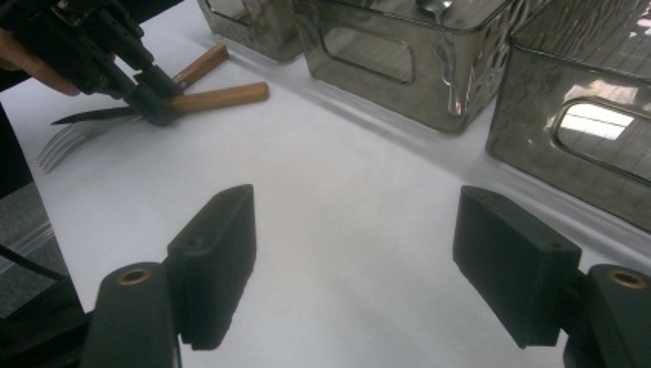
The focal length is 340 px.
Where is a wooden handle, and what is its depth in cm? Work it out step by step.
Pixel: (247, 94)
Edges: (172, 106), (268, 90)
Apparent size = sqrt((268 - 172)**2 + (106 - 90)**2) = 97 px
Real size ~ 8.9 cm
Depth = focal length * real size / apparent size = 340 * 8.9 / 97 = 31.2 cm
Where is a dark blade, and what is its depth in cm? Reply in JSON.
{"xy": [105, 114], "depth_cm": 30.4}
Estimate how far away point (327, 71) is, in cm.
27.8
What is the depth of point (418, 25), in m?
0.183
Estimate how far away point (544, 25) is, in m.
0.173
